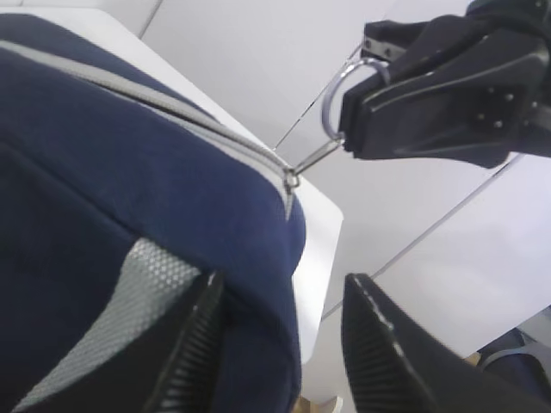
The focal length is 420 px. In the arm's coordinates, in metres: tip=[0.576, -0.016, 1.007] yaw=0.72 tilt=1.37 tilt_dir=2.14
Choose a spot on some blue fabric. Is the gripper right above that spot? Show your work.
Blue fabric: at (164, 176)
Where the gripper would land: (277, 309)
Gap right in the image ≈ -0.044 m
Gap up in the image ≈ 0.025 m
Image right, in the arm's axes = (cos(yaw), sin(yaw)) = (cos(0.72), sin(0.72)) = (0.752, 0.659)
Image up, in the arm's axes = (-sin(yaw), cos(yaw)) = (-0.659, 0.752)
Move = gap right * image right + gap up * image up = -0.044 * (0.752, 0.659) + 0.025 * (-0.659, 0.752) = (-0.050, -0.010) m
Target = tip + move = (0.576, -0.016) + (-0.050, -0.010) = (0.526, -0.026) m
Distance to move = sqrt((-0.050)^2 + (-0.010)^2) = 0.051 m
Lined up (within 0.02 m)? 0.051 >= 0.02, so no
